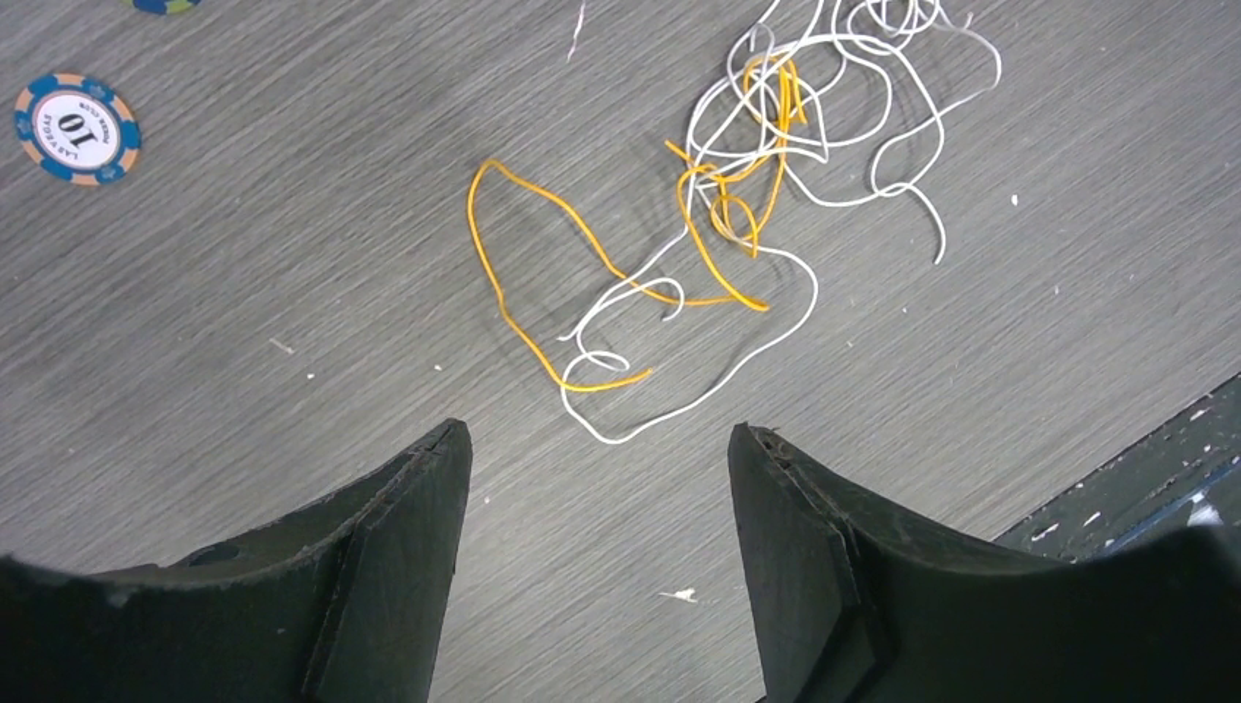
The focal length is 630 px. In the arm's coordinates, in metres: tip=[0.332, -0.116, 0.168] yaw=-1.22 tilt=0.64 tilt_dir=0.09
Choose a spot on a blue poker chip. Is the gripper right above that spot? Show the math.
Blue poker chip: pixel (78, 129)
Where the gripper would land: (550, 309)
Gap right in the image ≈ -0.179 m
Gap up in the image ≈ 0.077 m
Image right, in the arm's axes = (cos(yaw), sin(yaw)) = (cos(-1.22), sin(-1.22)) = (0.344, -0.939)
Image up, in the arm's axes = (-sin(yaw), cos(yaw)) = (0.939, 0.344)
Move = gap right * image right + gap up * image up = -0.179 * (0.344, -0.939) + 0.077 * (0.939, 0.344) = (0.011, 0.195) m
Target = tip + move = (0.332, -0.116) + (0.011, 0.195) = (0.343, 0.079) m
Distance to move = sqrt(0.011^2 + 0.195^2) = 0.195 m
Lined up (within 0.02 m)? 0.195 >= 0.02, so no
